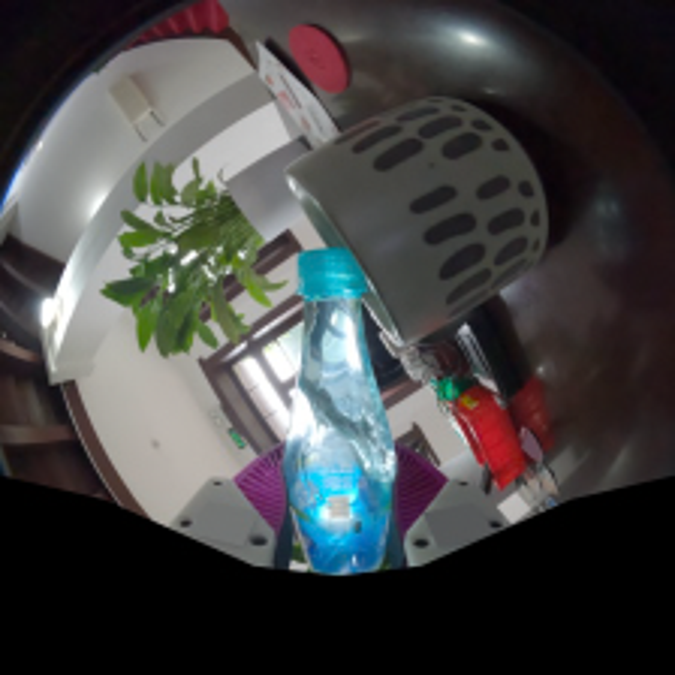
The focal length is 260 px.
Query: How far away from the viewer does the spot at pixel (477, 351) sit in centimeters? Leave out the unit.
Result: 23.6
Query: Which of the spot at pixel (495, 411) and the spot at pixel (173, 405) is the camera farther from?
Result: spot at pixel (173, 405)
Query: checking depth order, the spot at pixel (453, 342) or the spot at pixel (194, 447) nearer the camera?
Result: spot at pixel (453, 342)
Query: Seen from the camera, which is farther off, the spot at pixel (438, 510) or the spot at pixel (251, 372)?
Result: spot at pixel (251, 372)
